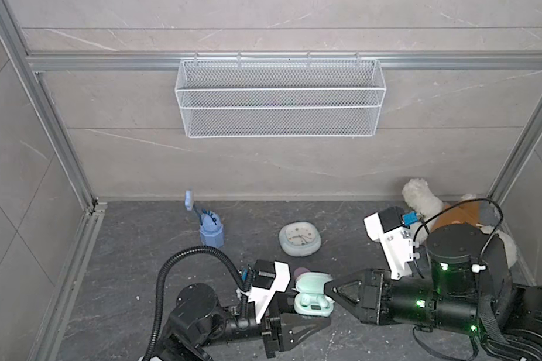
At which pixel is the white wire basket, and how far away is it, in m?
(216, 107), 0.955 m
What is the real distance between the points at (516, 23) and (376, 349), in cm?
75.3
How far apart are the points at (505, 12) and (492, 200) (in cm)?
55.1
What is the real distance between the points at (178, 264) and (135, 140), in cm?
70.5
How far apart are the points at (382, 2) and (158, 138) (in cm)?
60.9
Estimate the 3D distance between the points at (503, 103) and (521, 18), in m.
0.196
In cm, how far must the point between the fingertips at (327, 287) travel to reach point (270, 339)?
10.8
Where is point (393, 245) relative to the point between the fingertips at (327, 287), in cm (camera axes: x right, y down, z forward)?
7.7, -6.0, -5.4
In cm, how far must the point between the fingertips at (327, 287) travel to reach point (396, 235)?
12.2
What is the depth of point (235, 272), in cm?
56.5
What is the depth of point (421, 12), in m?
0.871
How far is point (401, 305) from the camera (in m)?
0.498
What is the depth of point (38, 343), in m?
1.003
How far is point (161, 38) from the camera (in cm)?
90.2
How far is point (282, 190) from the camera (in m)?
1.261
